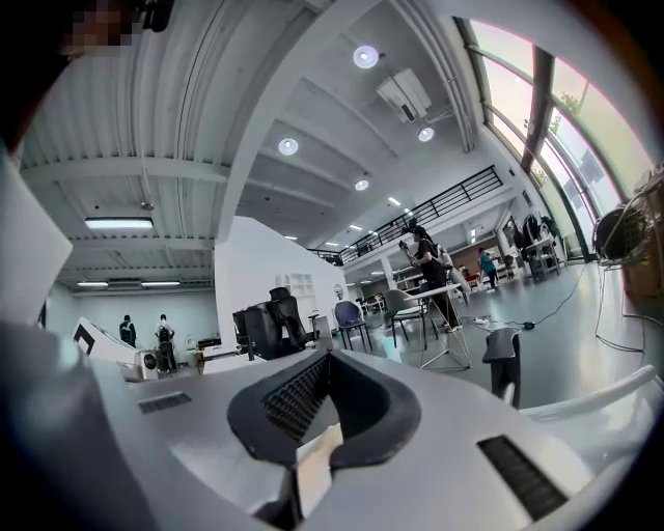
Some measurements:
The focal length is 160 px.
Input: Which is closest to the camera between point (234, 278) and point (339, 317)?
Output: point (339, 317)
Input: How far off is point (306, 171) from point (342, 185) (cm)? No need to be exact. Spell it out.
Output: one hundred eighty-four centimetres
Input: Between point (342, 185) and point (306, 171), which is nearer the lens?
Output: point (306, 171)
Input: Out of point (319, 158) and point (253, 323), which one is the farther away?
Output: point (319, 158)
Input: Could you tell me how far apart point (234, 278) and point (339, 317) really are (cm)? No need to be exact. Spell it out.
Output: two hundred thirty centimetres
